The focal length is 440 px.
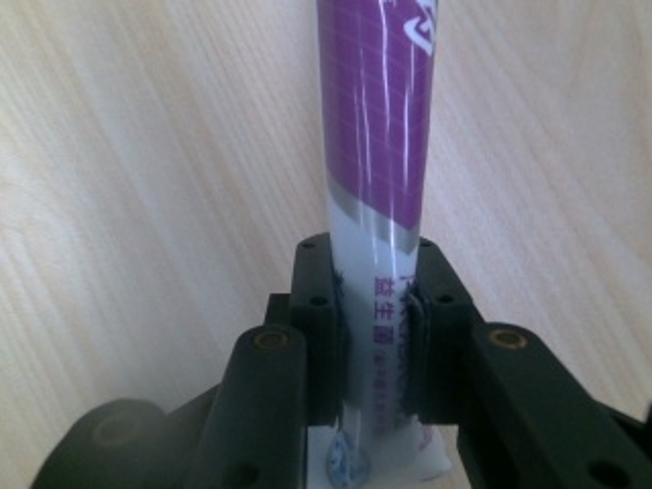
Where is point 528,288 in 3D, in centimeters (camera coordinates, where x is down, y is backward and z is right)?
(1.3, -13.4, 6.2)

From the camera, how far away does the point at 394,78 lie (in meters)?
0.067

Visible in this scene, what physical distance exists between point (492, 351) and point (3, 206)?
14.5cm

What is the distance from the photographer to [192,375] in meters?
0.140

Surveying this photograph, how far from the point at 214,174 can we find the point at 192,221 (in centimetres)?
1.6

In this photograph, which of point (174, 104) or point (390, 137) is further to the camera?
point (174, 104)

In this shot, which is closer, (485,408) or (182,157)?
(485,408)

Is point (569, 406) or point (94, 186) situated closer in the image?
point (569, 406)

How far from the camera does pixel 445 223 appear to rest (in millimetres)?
133

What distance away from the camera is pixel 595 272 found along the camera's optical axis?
0.437 ft

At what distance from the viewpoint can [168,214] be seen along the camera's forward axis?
0.135 m

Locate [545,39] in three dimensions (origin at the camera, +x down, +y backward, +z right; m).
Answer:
(-0.059, -0.126, 0.063)

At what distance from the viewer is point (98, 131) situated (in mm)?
133

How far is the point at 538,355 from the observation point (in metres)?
0.067

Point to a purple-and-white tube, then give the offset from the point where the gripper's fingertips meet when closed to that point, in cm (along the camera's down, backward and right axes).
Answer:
(373, 123), offset (-2.6, 4.2, -0.1)

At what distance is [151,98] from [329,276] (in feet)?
0.281

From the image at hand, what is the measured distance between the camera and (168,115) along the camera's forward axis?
0.432 ft

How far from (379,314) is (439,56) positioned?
3.36 inches
